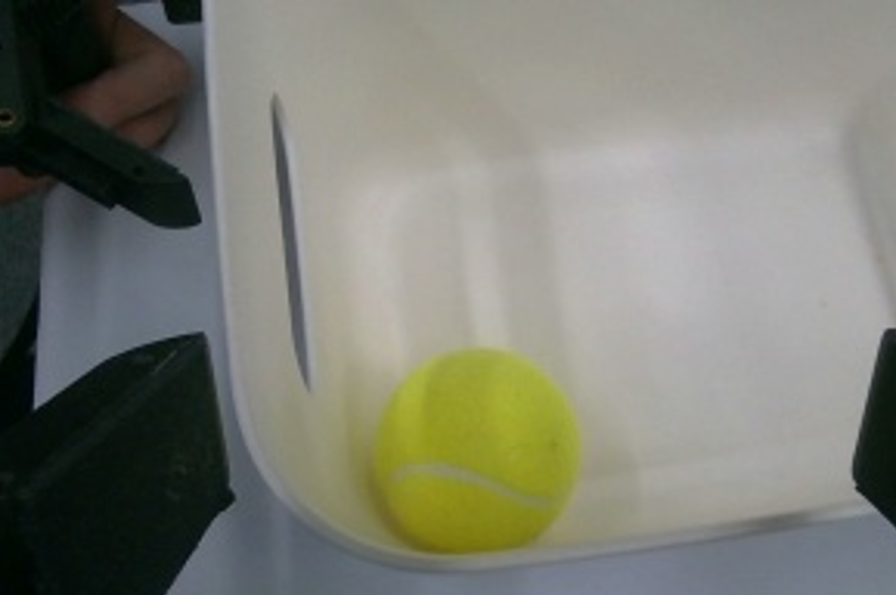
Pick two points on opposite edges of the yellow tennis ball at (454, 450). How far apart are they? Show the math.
True size ≈ 6.4 cm
Endpoints: (376, 450), (578, 450)
Size in the image = 578 - 376 = 202 px
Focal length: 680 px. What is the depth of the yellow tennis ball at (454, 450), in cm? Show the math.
Distance from the camera = focal length * true size / size in the image = 680 * 6.4 / 202 = 21.5 cm
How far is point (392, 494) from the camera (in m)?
0.21
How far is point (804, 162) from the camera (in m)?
0.30
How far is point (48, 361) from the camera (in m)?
0.27
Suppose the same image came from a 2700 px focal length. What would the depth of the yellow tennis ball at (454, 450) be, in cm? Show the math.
Distance from the camera = focal length * true size / size in the image = 2700 * 6.4 / 202 = 85.5 cm
